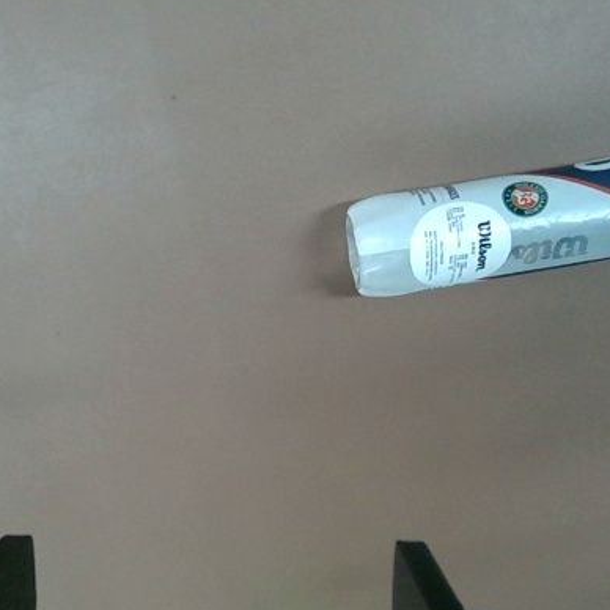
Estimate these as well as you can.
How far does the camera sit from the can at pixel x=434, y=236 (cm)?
Looks like 41.8 centimeters.

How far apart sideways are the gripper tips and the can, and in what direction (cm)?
Just about 13.4 centimeters to the right.

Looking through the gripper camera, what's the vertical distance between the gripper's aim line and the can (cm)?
The can is 11.4 centimeters up.

